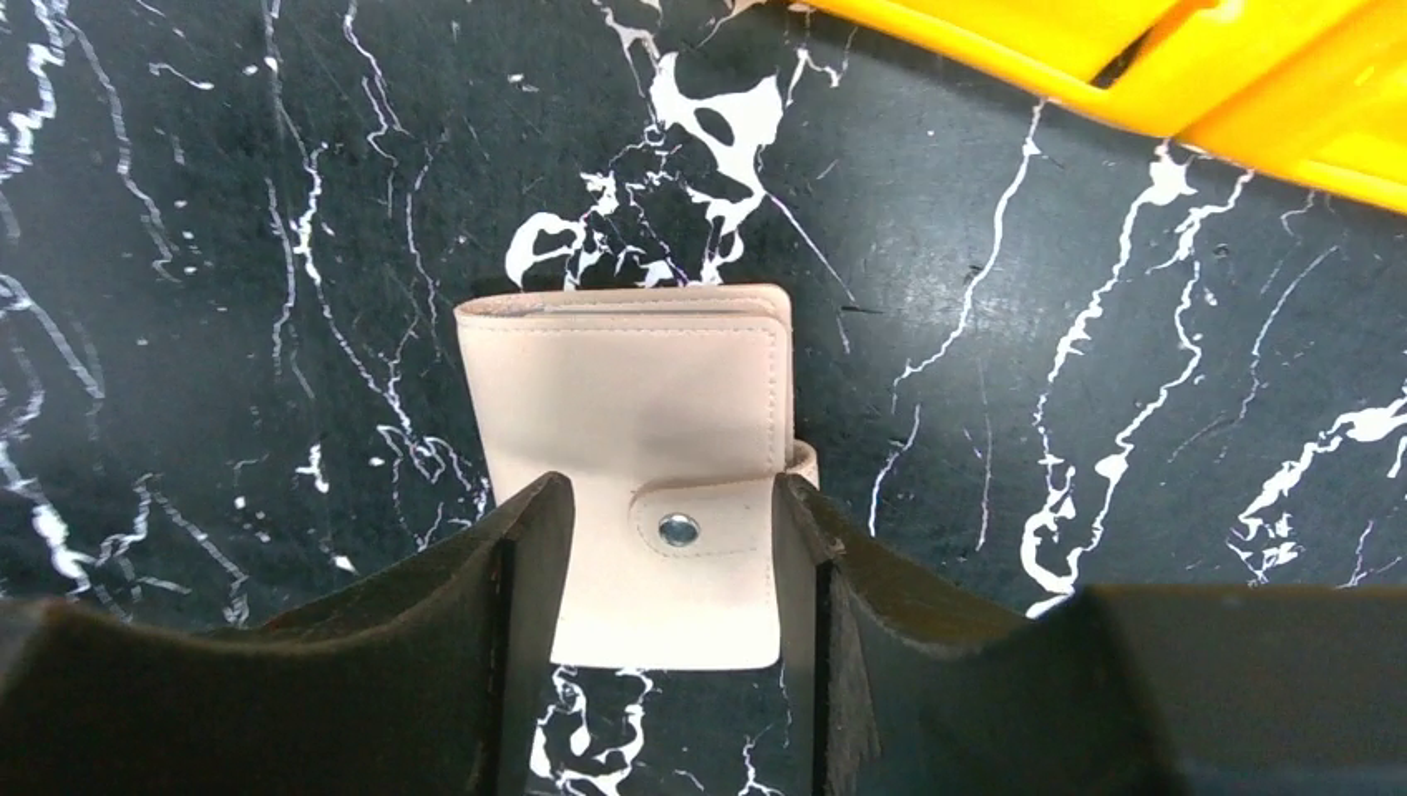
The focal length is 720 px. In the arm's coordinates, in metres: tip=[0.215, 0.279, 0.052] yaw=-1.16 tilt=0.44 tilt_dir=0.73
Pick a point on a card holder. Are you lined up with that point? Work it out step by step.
Card holder: pixel (628, 380)
Spot straight below the gripper: (683, 440)
Gap right in the image: about -0.012 m
Gap up in the image: about 0.015 m
Image right, in the arm's axes = (cos(yaw), sin(yaw)) = (cos(-1.16), sin(-1.16)) = (0.399, -0.917)
Image up, in the arm's axes = (-sin(yaw), cos(yaw)) = (0.917, 0.399)
Move = gap right * image right + gap up * image up = -0.012 * (0.399, -0.917) + 0.015 * (0.917, 0.399) = (0.009, 0.017) m
Target = tip + move = (0.215, 0.279) + (0.009, 0.017) = (0.224, 0.296) m
Length of the move = sqrt(0.009^2 + 0.017^2) = 0.019 m
Lined up (within 0.02 m)? 0.019 < 0.02, so yes
